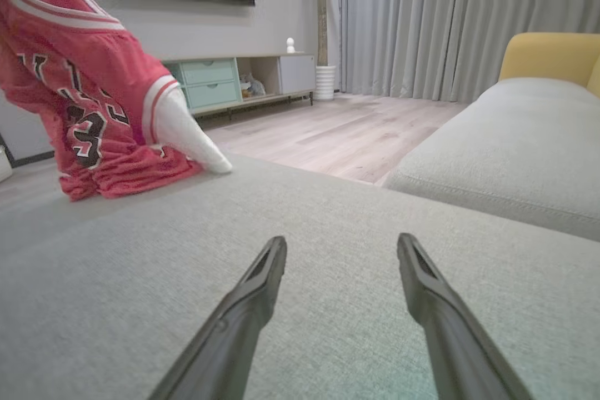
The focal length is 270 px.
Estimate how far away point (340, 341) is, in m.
0.149
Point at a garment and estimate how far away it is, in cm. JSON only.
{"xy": [92, 110], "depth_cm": 28.9}
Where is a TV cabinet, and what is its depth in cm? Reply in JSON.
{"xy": [231, 78], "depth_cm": 210.6}
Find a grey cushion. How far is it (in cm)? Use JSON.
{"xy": [338, 211], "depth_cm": 27.7}
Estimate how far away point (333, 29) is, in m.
3.387
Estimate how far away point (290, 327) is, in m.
0.158
